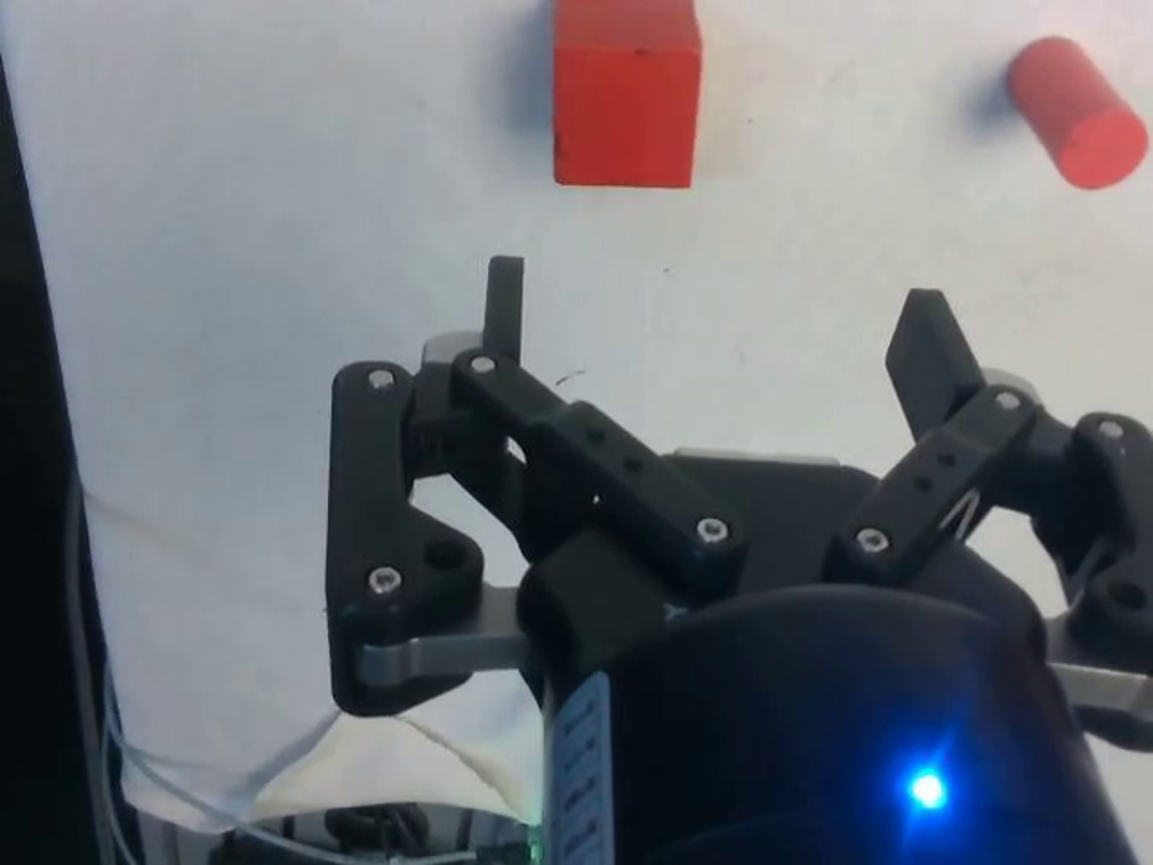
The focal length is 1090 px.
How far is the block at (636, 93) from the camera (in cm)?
35.3
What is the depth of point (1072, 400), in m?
0.51
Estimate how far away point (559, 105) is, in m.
0.36
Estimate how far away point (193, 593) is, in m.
0.61
